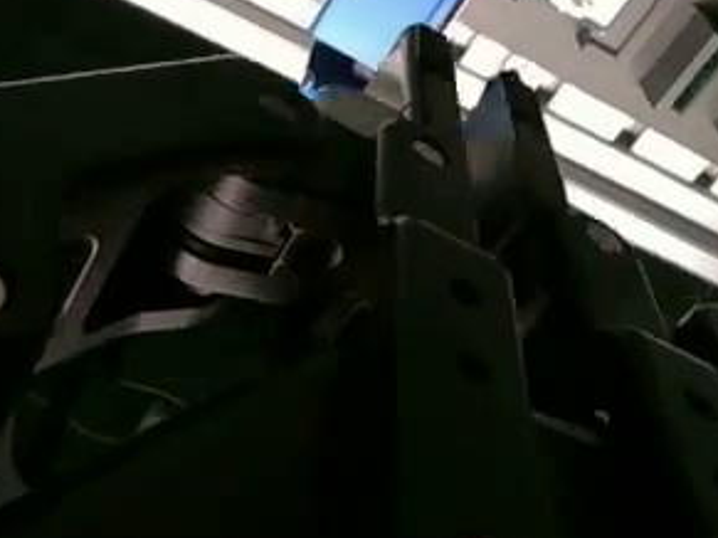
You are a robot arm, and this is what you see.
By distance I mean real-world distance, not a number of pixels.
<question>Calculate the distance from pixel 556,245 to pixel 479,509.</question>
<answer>5.3 centimeters</answer>
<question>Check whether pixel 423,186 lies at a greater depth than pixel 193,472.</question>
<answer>yes</answer>
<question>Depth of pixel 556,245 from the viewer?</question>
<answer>11.9 centimeters</answer>
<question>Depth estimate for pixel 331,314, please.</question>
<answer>10.8 centimeters</answer>
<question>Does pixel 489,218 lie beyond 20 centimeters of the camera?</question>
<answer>no</answer>
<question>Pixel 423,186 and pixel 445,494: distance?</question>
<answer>4.8 centimeters</answer>
